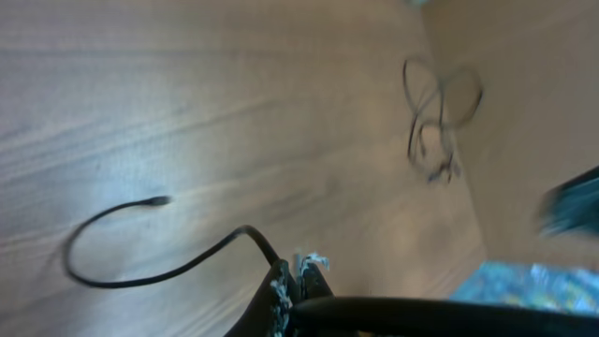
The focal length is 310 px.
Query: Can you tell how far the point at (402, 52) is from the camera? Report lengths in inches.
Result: 32.3 in
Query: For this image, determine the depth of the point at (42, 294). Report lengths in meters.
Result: 0.332 m
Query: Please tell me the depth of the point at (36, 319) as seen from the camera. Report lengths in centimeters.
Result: 32.6 cm
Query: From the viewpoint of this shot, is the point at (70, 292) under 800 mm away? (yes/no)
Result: Yes
